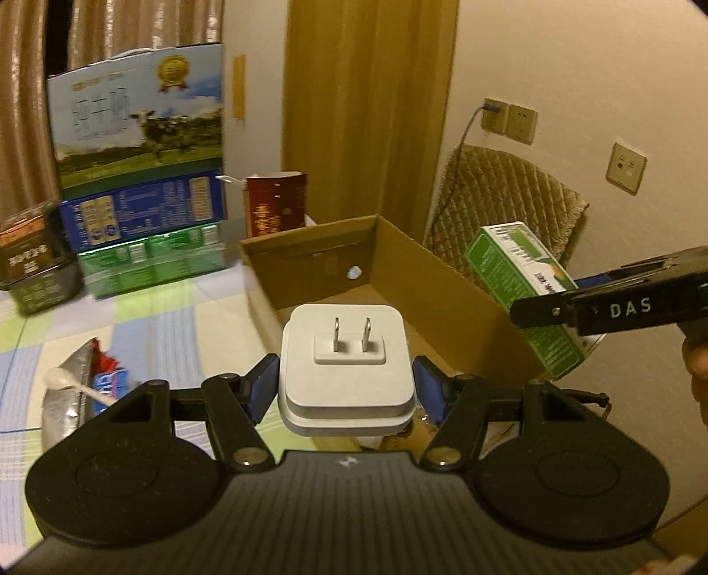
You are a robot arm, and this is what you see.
Give the depth of the point at [185, 140] relative to the camera.
The depth is 16.3 inches.
What's the z-distance of the point at [510, 396] from the camera?
Estimated at 3.4 inches.
What is the Euclidean distance between the point at [185, 140] and the point at [510, 396]?
Close to 19.7 inches.
